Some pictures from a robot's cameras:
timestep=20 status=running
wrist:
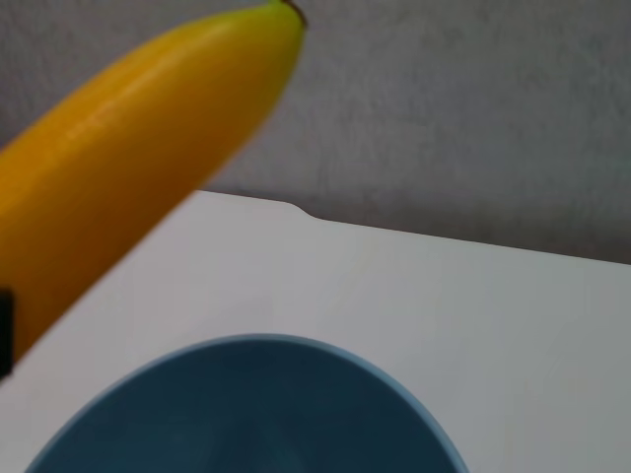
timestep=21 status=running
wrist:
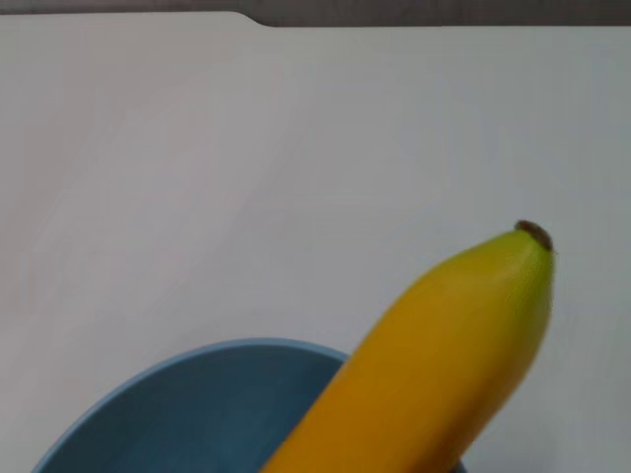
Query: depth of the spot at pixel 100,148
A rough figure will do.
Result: 48cm
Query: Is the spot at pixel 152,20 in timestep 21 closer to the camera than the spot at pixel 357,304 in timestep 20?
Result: no
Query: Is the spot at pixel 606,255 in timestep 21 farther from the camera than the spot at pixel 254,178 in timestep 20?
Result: no
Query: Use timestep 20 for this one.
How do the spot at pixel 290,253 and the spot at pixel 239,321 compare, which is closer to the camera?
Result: the spot at pixel 239,321
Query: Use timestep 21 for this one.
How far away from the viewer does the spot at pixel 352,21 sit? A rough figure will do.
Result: 52cm
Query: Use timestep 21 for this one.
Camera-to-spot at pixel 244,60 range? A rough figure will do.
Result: 51cm
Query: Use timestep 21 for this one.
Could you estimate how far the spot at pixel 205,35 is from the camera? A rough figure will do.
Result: 55cm
